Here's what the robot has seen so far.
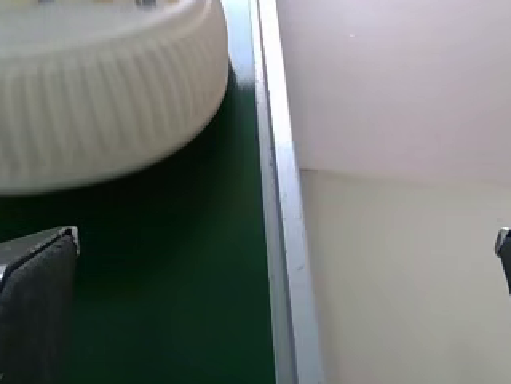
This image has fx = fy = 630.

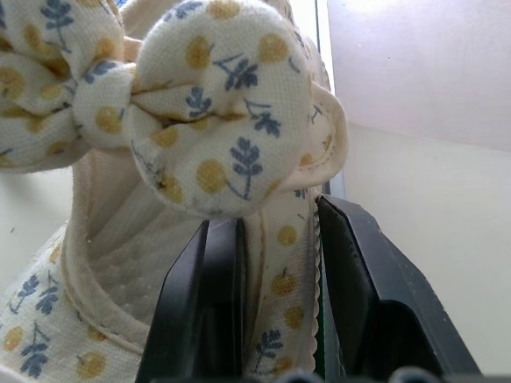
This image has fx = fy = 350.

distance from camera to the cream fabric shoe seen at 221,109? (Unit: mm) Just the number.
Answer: 59
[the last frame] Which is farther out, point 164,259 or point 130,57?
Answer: point 164,259
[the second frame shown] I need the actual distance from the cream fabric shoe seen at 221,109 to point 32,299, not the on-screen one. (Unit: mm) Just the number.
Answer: 68
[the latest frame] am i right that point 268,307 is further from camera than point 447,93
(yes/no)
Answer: No.
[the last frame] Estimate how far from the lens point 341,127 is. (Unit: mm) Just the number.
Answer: 92
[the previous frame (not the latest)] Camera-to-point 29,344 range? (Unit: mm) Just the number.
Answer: 77
